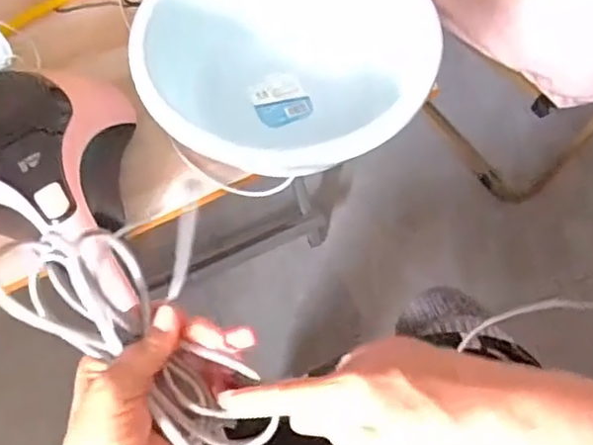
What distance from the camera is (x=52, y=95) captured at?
567 mm

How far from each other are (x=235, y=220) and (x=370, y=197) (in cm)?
27.4

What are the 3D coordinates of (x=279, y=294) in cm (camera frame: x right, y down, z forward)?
(-3.4, 13.4, 120.3)

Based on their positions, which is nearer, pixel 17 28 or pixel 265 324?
pixel 17 28

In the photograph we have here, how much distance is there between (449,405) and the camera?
12.81 inches

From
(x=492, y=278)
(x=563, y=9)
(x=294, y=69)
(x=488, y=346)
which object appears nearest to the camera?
(x=488, y=346)

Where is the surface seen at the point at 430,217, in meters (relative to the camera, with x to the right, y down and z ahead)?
(0.253, -0.012, 1.215)

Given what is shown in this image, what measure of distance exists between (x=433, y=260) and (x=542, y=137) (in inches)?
15.56

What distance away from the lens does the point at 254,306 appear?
46.93 inches

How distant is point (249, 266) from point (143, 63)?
65.6cm

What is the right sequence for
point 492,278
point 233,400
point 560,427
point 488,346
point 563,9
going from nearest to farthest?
1. point 560,427
2. point 233,400
3. point 488,346
4. point 563,9
5. point 492,278

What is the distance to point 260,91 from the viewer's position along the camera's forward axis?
68.5 centimetres

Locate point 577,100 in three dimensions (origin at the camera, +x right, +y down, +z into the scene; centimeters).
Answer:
(36.4, -15.9, 83.0)

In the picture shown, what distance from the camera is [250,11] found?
65.6 centimetres

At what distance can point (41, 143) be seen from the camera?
54.0cm

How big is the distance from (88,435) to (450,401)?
0.633 ft

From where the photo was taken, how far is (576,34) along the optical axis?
2.658 ft

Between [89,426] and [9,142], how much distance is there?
0.983 feet

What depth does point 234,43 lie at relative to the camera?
2.181 feet

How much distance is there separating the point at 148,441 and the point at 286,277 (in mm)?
848

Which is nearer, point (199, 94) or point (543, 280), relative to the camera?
point (199, 94)

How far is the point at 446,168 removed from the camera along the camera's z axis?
4.096ft
